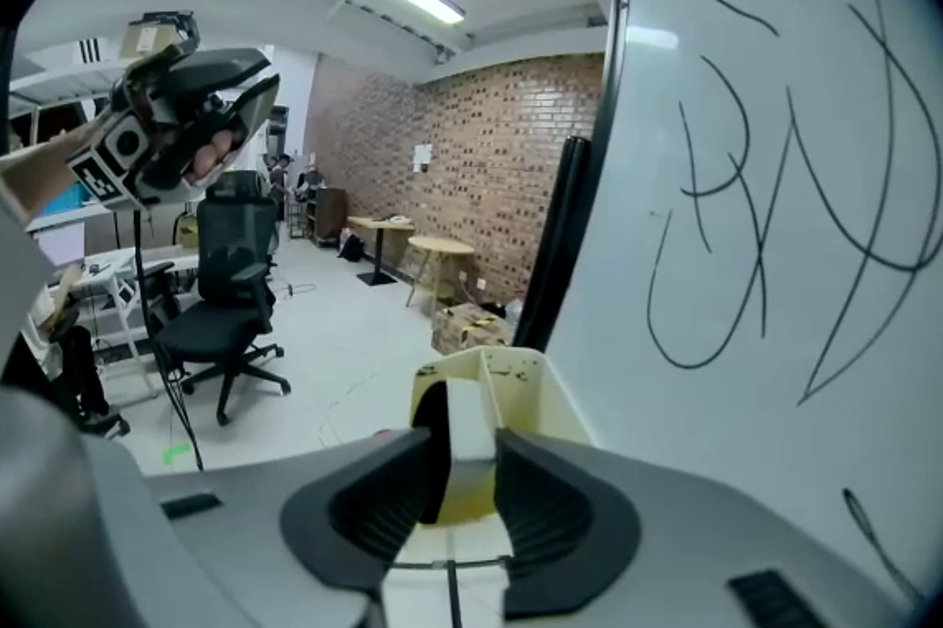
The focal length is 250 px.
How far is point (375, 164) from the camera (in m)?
3.212
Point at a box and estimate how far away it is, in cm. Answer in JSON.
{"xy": [461, 328], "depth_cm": 169.5}
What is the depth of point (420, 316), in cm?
234.9
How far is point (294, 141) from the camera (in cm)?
500.7
